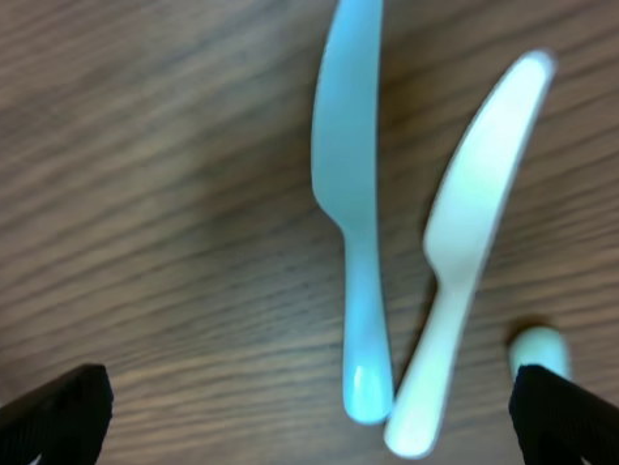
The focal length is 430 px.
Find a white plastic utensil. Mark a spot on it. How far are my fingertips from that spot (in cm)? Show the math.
Where the fingertips would meet: at (303, 389), depth ≈ 9.5 cm
White plastic utensil: at (472, 196), depth ≈ 15.3 cm
Ahead = object depth − fingertip depth = 15.3 − 9.5 = 5.8 cm
Right of the fingertips ≈ 6.1 cm
Down from the fingertips ≈ -4.8 cm
Distance = √(ahead² + right² + down²) = √(5.8² + 6.1² + (-4.8)²) = 9.7 cm
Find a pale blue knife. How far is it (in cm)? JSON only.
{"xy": [344, 128], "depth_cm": 14.5}
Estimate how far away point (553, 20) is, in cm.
13.0
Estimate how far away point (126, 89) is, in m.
0.143
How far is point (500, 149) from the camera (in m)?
0.146
